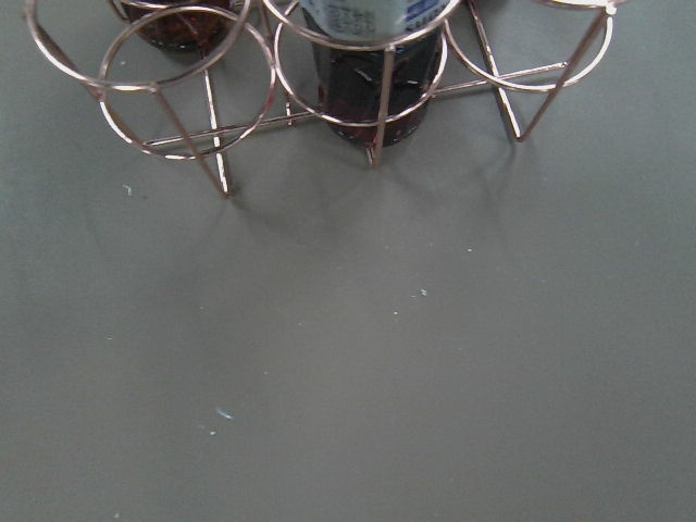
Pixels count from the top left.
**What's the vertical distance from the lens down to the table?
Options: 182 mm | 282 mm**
282 mm

